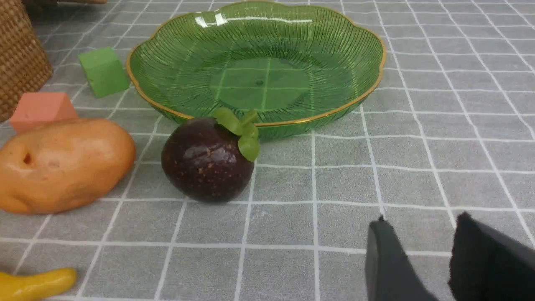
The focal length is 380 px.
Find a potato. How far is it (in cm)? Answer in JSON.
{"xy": [62, 165], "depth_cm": 24.9}
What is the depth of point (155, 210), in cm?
28.5
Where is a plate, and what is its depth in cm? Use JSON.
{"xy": [258, 79], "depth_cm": 41.4}
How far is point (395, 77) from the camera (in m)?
0.409
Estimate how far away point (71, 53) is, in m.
0.472
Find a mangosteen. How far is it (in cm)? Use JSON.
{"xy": [207, 161], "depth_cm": 24.9}
